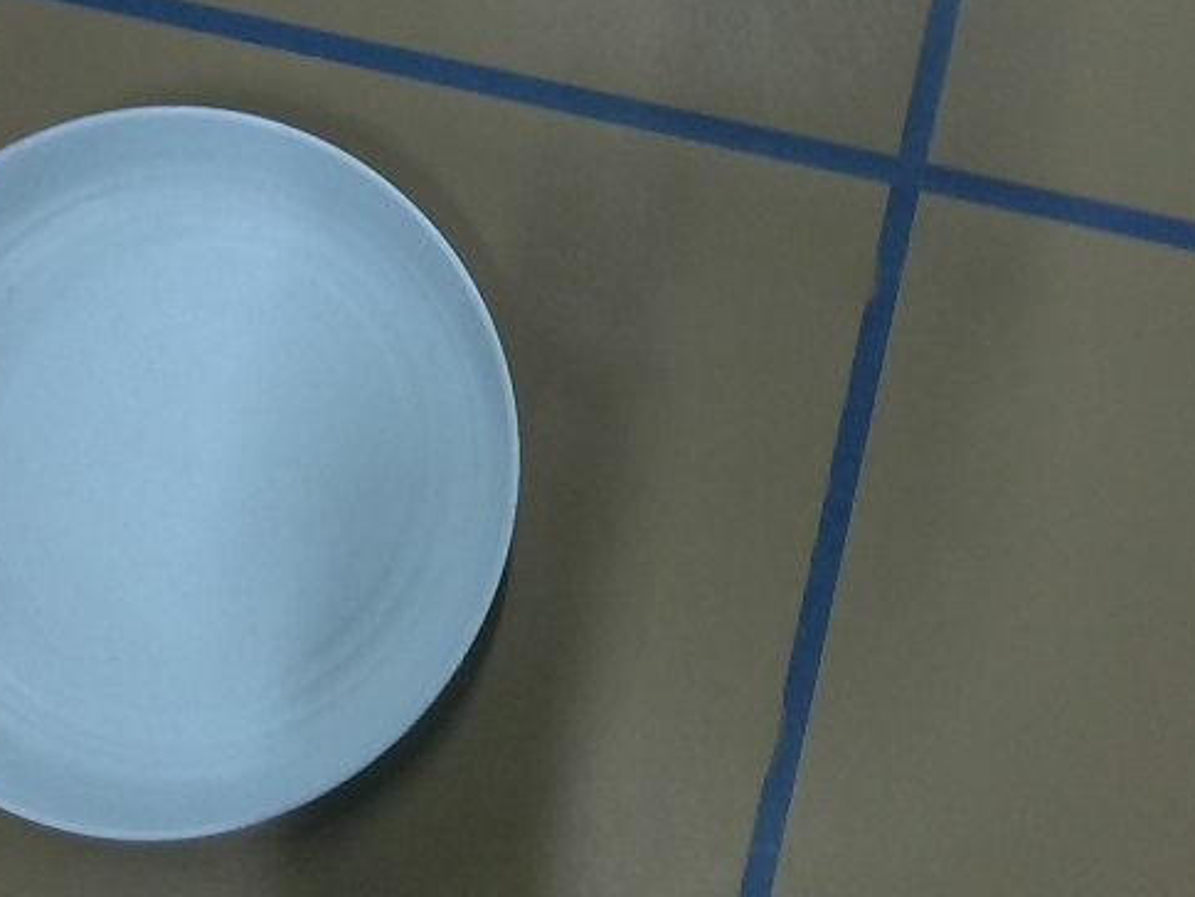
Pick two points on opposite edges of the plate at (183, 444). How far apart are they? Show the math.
Physical size ≈ 23.3 cm
Edge pixels: (183, 109), (183, 836)
Size in the image = 836 - 109 = 727 px
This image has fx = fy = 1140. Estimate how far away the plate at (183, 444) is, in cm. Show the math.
Distance from the camera = focal length · physical size / size in the image = 1140 · 23.3 / 727 = 36.5 cm
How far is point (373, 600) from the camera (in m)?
0.380
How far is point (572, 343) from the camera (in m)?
0.391
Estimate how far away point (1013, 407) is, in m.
0.387
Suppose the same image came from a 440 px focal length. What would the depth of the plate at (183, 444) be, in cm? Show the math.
Distance from the camera = focal length · physical size / size in the image = 440 · 23.3 / 727 = 14.1 cm
